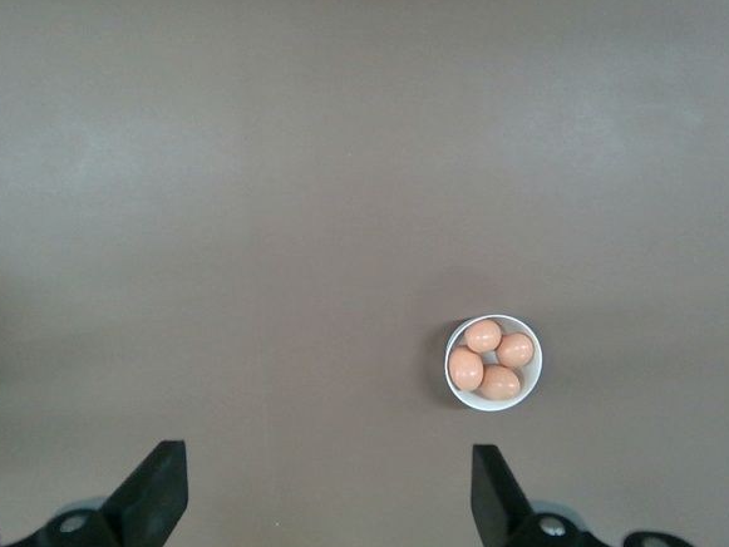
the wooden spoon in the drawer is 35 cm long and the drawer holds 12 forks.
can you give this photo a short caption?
a robot gripper hovers over a plain surface with a small dish of brown eggs on it.
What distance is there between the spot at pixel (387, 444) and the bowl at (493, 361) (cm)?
17.5 cm
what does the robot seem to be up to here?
it looks like it's getting ready to pick up the white bowl or something in it.
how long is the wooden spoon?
35 cm
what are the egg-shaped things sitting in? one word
bowl
